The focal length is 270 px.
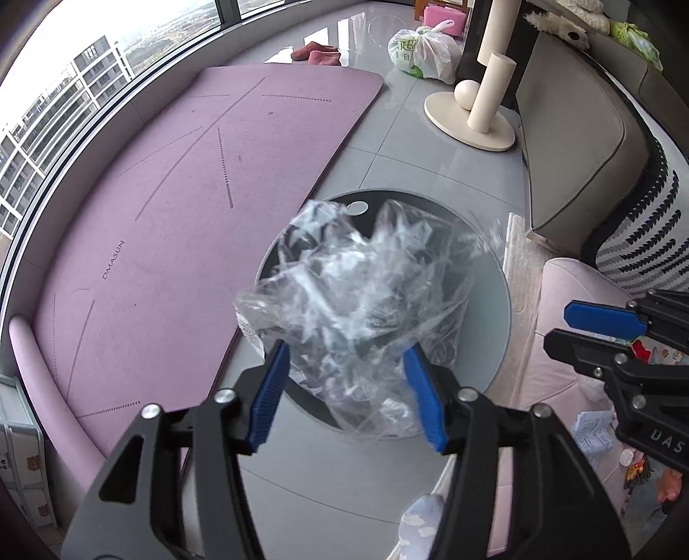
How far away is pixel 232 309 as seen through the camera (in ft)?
1.60

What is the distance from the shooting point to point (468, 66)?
69.3 cm

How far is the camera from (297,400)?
181mm

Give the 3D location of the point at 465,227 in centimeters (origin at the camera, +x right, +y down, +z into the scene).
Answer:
(11.3, -4.9, 23.1)

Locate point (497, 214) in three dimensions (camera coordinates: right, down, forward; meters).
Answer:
(0.377, -0.161, 0.574)

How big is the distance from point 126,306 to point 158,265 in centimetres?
14.0

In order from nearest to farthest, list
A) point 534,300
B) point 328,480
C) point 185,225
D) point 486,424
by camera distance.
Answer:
point 486,424
point 328,480
point 534,300
point 185,225

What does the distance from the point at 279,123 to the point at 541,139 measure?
74.5 cm

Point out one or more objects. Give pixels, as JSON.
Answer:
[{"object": "crumpled clear plastic wrapper", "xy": [358, 310]}]

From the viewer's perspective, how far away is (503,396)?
16.30 inches

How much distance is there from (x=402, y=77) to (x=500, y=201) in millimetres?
674

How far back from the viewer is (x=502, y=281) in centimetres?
21.0

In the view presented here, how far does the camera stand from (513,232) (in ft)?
1.79

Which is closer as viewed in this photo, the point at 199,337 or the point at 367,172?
the point at 199,337

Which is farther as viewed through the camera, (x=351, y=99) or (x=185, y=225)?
(x=351, y=99)

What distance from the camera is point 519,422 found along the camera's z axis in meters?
0.06

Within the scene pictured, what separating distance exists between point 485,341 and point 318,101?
0.85 metres

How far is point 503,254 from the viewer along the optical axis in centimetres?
53.4
